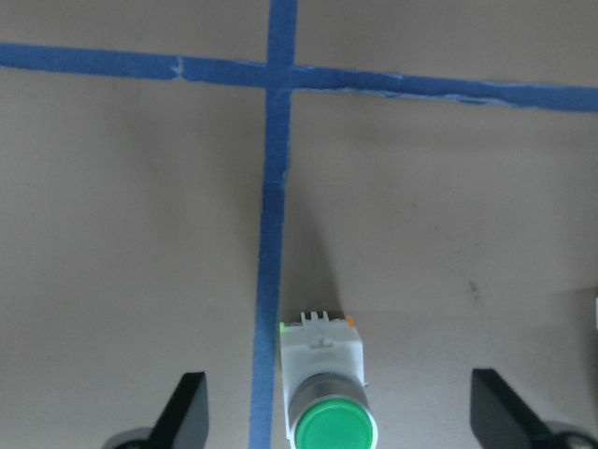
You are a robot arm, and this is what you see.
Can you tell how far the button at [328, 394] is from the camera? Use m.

0.137 metres.

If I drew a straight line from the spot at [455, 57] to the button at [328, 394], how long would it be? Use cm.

Just about 14.3 centimetres.

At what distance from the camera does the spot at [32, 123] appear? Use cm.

It's roughly 17.6 centimetres from the lens.

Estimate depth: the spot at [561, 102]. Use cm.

Somewhere near 18.6 centimetres.

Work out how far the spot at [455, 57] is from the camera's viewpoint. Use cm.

It's 18.1 centimetres away.

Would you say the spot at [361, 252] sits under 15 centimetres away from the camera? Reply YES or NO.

NO.

